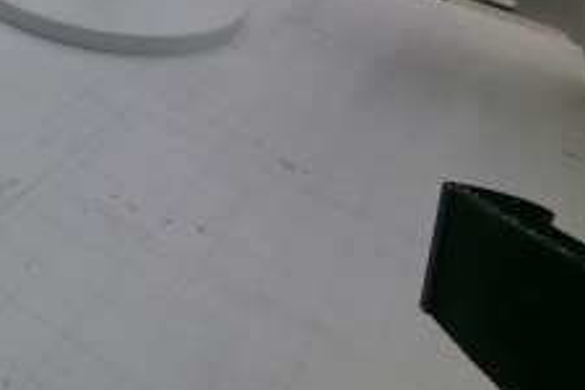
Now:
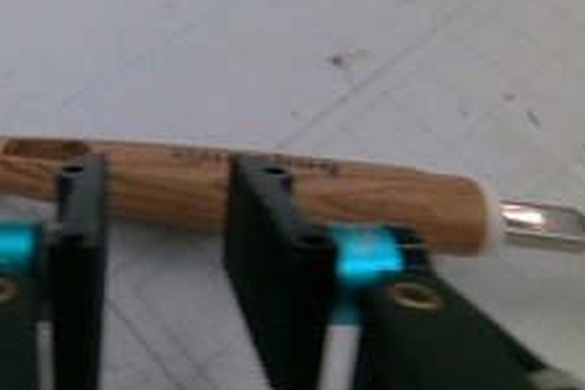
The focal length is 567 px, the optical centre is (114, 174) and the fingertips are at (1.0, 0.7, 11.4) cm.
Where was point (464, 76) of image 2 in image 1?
[84, 186]
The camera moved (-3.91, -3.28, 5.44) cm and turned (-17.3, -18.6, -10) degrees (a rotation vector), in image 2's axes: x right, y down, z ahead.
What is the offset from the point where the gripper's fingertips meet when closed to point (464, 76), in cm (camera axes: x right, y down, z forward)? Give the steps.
Same point in image 1: (84, 186)
Lens distortion: small
Without the rotation = (84, 186) rotated by (17.3, 18.6, 10) degrees = (289, 18)
Shift in x = 289 - 464 = -175 px
Pixels from centre = 289 - 114 = 175 px
Depth = (focal length * move right - pixels from centre * move ahead) / shift = (567 * (-3.91) - 175 * 5.44) / (-175) = (-2216.97 - 952) / (-175) = -3168.97 / (-175) = 18.1 cm
Right of the camera = (x - centre x) * depth / focal length = (464 - 114) * 18.1 / 567 = 11.2 cm
Down from the camera = (y - centre y) * depth / focal length = (76 - 174) * 18.1 / 567 = -3.1 cm
Offset = (right, down, depth) - fingertips = (11.2, -3.1, 18.1) - (1.0, 0.7, 11.4) = (10.2, -3.8, 6.7) cm
Between the fingers? no
